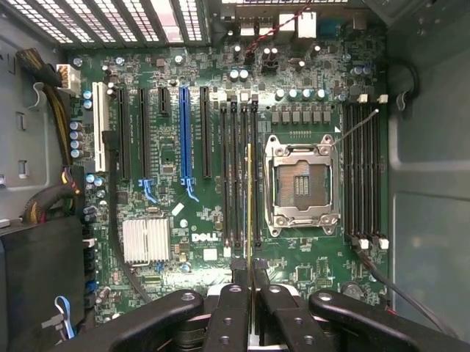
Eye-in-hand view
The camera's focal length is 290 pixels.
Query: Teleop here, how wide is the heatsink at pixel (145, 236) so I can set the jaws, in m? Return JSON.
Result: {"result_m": 0.046}
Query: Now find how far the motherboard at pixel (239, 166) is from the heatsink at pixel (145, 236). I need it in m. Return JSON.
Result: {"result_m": 0.117}
